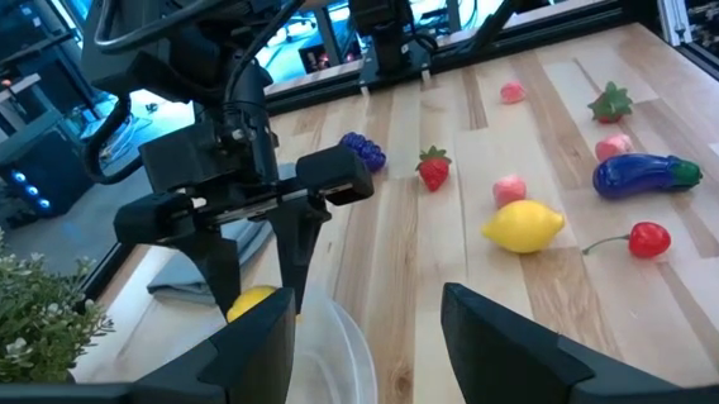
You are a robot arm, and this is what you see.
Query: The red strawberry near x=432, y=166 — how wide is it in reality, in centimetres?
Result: I'd say 4 cm.
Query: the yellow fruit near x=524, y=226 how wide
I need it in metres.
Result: It measures about 0.05 m.
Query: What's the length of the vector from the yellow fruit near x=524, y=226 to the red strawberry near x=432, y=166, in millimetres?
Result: Approximately 142 mm.
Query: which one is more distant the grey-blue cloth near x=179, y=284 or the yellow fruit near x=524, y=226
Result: The grey-blue cloth is the farther one.
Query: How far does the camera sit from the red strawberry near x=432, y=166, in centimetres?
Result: The camera is 45 cm from the red strawberry near x=432, y=166.
